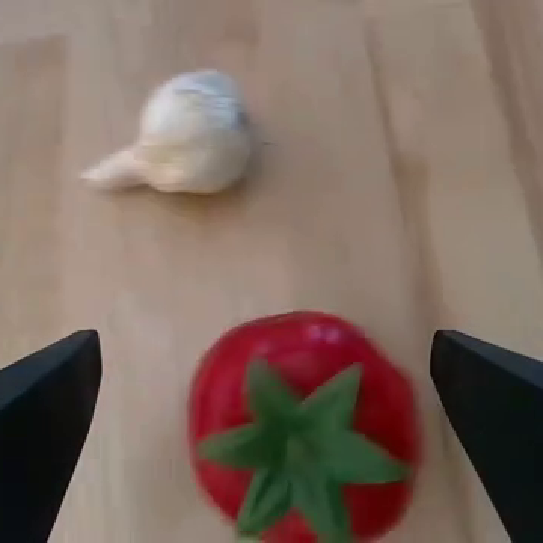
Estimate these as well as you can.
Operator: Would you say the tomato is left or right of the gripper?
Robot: right
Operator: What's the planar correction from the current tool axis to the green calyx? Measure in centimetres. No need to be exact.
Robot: right: 1, down: 2
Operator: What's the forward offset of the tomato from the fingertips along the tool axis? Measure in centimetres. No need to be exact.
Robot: 2
